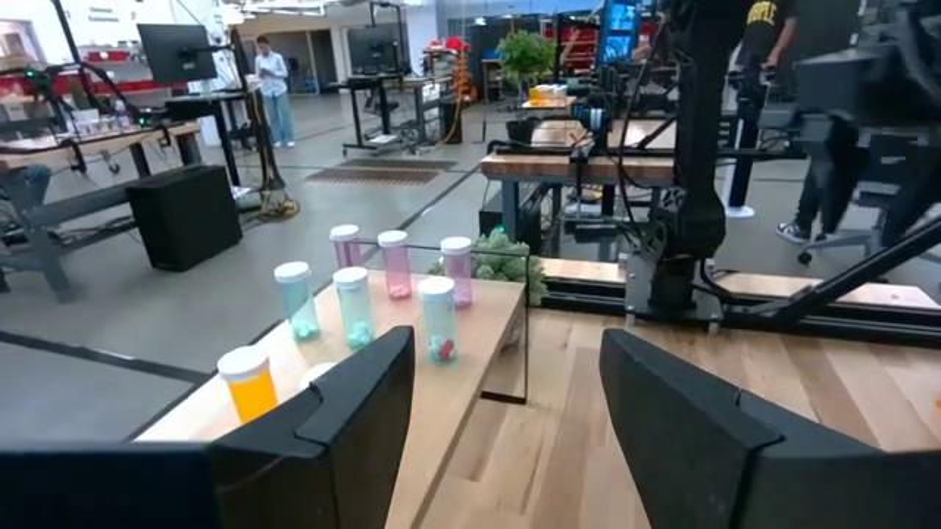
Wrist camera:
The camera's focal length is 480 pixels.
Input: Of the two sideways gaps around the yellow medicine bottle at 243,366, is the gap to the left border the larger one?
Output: no
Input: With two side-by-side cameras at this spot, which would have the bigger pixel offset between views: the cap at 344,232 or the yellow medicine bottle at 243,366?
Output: the yellow medicine bottle
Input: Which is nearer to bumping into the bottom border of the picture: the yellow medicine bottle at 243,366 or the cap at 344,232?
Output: the yellow medicine bottle
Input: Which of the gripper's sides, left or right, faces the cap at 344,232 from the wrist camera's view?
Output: left
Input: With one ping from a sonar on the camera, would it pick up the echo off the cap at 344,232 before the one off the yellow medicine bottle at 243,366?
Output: no
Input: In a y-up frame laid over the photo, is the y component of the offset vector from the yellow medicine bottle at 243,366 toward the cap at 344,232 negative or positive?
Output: positive
